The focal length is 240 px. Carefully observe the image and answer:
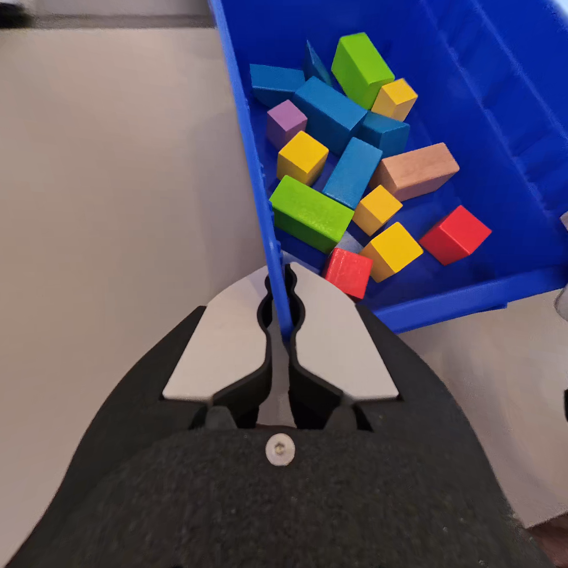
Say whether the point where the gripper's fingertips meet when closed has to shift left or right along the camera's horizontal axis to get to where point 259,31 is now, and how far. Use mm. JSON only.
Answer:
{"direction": "left", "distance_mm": 20}

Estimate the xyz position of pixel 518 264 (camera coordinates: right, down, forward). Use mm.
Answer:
(182, -15, 185)

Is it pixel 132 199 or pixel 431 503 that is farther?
pixel 132 199

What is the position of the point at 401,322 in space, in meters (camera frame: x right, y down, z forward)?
(0.069, 0.022, 0.139)

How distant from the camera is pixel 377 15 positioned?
0.226m

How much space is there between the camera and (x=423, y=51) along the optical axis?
8.96 inches

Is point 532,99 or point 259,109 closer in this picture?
point 532,99

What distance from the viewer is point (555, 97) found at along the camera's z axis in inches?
5.95

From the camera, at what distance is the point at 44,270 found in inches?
7.87

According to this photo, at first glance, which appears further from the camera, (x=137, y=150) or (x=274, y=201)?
(x=137, y=150)

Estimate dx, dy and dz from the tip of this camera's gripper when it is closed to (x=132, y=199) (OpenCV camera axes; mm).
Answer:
(-143, -71, 84)

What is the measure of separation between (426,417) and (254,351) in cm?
4.9

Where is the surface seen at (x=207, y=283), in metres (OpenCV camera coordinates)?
(-0.068, 0.000, 0.212)

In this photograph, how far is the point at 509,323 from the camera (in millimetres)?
231

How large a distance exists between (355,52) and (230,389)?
0.303 meters

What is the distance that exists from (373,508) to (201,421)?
41mm

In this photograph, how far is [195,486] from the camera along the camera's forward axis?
0.044 metres

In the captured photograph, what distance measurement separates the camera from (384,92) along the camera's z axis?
22.0 cm

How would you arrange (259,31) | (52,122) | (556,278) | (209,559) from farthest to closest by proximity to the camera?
(52,122) > (259,31) > (556,278) > (209,559)

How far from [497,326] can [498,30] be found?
236 mm

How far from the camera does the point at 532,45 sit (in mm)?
157

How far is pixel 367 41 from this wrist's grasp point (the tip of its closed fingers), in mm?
249

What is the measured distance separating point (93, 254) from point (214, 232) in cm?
10.4

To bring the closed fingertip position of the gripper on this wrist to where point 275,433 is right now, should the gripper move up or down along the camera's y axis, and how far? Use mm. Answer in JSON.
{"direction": "down", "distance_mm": 42}

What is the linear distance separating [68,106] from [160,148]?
0.350ft

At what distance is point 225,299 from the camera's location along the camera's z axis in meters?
0.098

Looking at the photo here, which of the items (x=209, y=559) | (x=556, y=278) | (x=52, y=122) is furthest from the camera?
(x=52, y=122)
